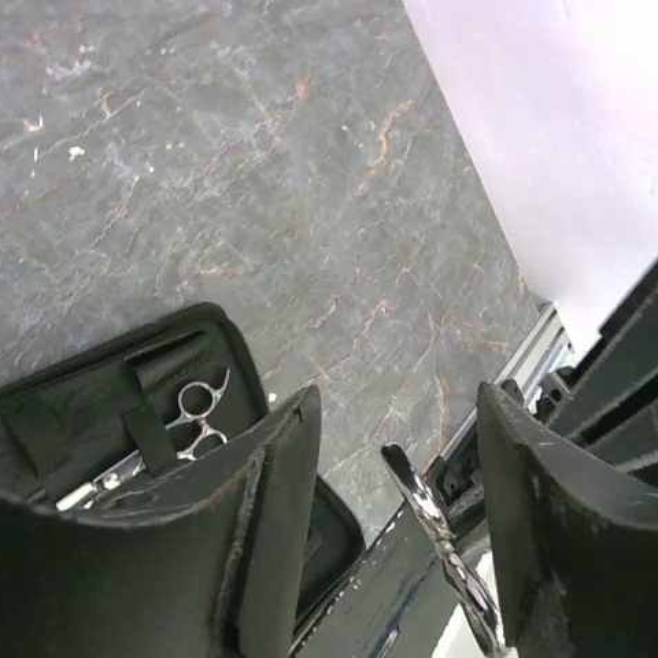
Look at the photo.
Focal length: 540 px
Input: What's the horizontal offset of the scissors at column 81, row 494 from the tool tip in this view?
A. 6.6 inches to the right
B. 6.6 inches to the left
Output: B.
Input: Estimate how much forward motion is left before the fingertips draw level with the scissors at column 81, row 494.
A. 1.2 inches
B. 1.9 inches
Output: A.
